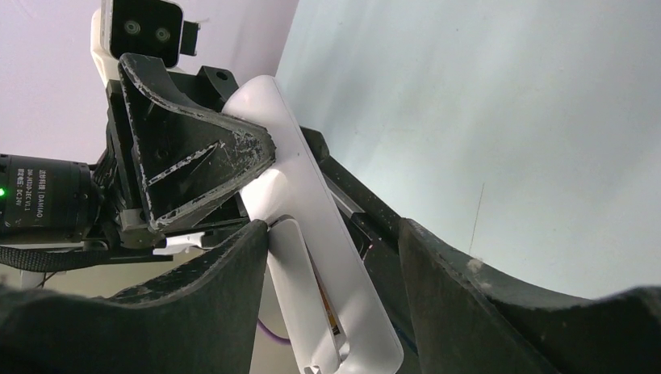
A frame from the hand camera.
Which one is more in the foreground, the point at (640, 149) or the point at (77, 292)?
a: the point at (640, 149) b: the point at (77, 292)
a

Which one is more in the foreground, the point at (416, 266) or the point at (84, 102)?
a: the point at (416, 266) b: the point at (84, 102)
a

Which one is more in the foreground, the point at (526, 201) or the point at (338, 32)?
a: the point at (338, 32) b: the point at (526, 201)
b

Along the viewing direction, how far away is the point at (437, 173)?
a: 323mm b: 149mm
a

How far does the point at (416, 266) sit from the point at (84, 102)?
a: 188mm b: 598mm c: 335mm d: 106mm
b

Calculate the distance from the point at (437, 173) to the point at (338, 32).
a: 252mm b: 518mm c: 1063mm d: 2184mm
a

